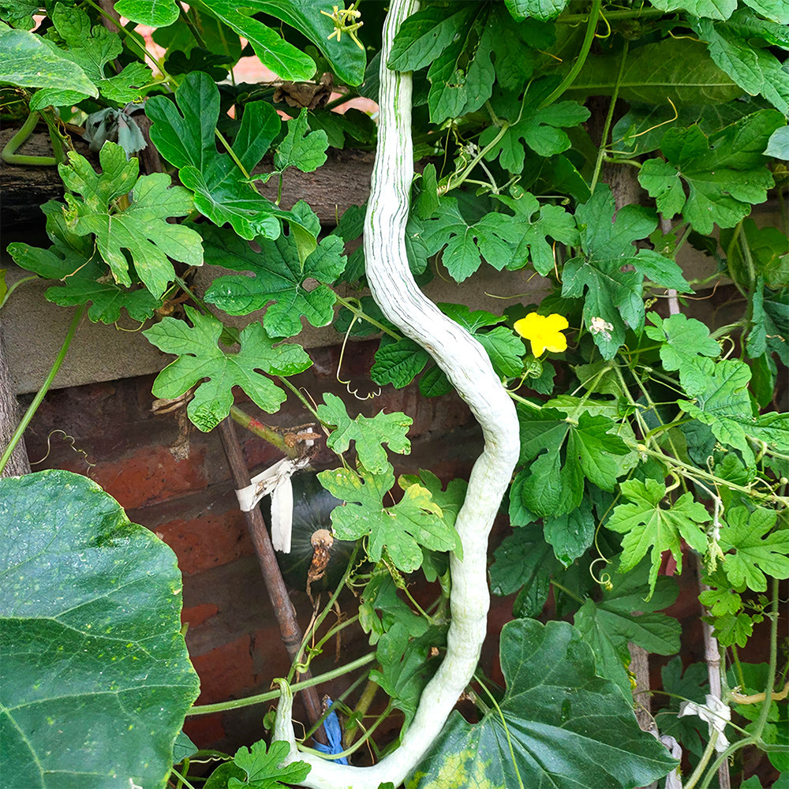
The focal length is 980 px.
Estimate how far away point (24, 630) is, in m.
0.759
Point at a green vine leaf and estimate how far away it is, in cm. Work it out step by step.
Position in the image: (215, 165)
Edges: (175, 92), (304, 252)
Size in pixels = sqrt((304 - 175)^2 + (252 - 92)^2) = 206 px
Physical size ≈ 18.7 cm
Depth = focal length * physical size / size in pixels = 980 * 18.7 / 206 = 89.0 cm
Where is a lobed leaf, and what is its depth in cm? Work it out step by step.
Position in the image: (220, 366)
Edges: (143, 333), (308, 366)
Size in pixels = sqrt((308 - 143)^2 + (366 - 333)^2) = 168 px
Physical size ≈ 15.6 cm
Depth = focal length * physical size / size in pixels = 980 * 15.6 / 168 = 91.0 cm
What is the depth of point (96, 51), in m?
0.879
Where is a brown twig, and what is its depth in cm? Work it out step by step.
Position in the image: (271, 568)
Edges: (223, 419), (323, 741)
Size in pixels = sqrt((323 - 223)^2 + (741 - 419)^2) = 337 px
Physical size ≈ 37.0 cm
Depth = focal length * physical size / size in pixels = 980 * 37.0 / 337 = 107.6 cm
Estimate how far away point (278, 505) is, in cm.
105.7
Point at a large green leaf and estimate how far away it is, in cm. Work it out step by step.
Position in the image: (609, 265)
Edges: (609, 189), (611, 358)
Size in pixels = sqrt((611 - 609)^2 + (358 - 189)^2) = 169 px
Physical size ≈ 17.7 cm
Depth = focal length * physical size / size in pixels = 980 * 17.7 / 169 = 102.6 cm
